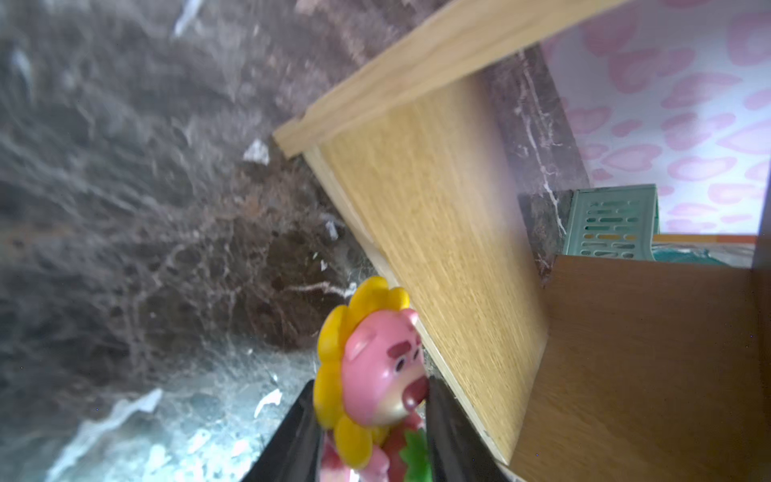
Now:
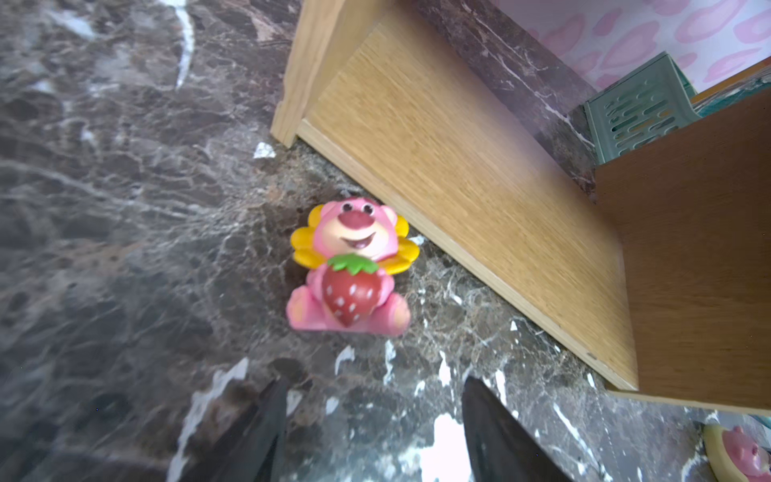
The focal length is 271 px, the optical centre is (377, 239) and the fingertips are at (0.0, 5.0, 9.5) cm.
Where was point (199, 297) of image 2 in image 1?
[123, 313]
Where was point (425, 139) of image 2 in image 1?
[430, 200]
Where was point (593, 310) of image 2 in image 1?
[504, 393]
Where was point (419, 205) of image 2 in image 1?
[398, 271]
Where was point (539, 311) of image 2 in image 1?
[462, 390]
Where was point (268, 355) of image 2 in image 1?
[188, 389]
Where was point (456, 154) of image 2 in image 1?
[452, 222]
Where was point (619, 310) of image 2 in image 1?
[522, 395]
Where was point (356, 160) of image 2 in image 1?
[355, 209]
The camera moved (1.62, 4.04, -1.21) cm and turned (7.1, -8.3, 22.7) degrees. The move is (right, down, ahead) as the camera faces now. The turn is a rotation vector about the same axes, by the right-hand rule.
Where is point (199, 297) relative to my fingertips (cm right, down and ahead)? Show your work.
In image 1: (123, 313)
Lens distortion: small
Without the rotation = (123, 313) rotated by (-7.1, 8.3, -22.7) degrees = (225, 422)
Shift in y = 422 - 297 = 125 px
Pixels from centre = 422 - 239 = 183 px
Depth = (focal length * move down - pixels from centre * move ahead) / shift = (271 * 4.04 - 183 * (-1.21)) / 125 = (1094.84 - (-221.43)) / 125 = 1316.27 / 125 = 10.5 cm
Right of the camera = (x - centre x) * depth / focal length = (199 - 377) * 10.5 / 271 = -6.9 cm
Down from the camera = (y - centre y) * depth / focal length = (297 - 239) * 10.5 / 271 = 2.2 cm
From the fingertips = (right, down, depth) - fingertips = (-6.9, 2.2, 10.5) - (0.0, 5.0, 9.5) = (-6.9, -2.8, 1.0) cm
Is that point where the fingertips would close? no
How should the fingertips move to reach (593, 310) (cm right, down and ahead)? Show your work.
In image 1: (504, 393)
Lens distortion: small, but non-square pixels can throw off triangulation
Depth by eye ~ 21.1 cm
Right of the camera ~ 17.0 cm
Down from the camera ~ 5.2 cm
From the fingertips = (right, down, depth) - fingertips = (17.0, 5.2, 21.1) - (0.0, 5.0, 9.5) = (17.0, 0.2, 11.6) cm
Is that point where the fingertips would close? no
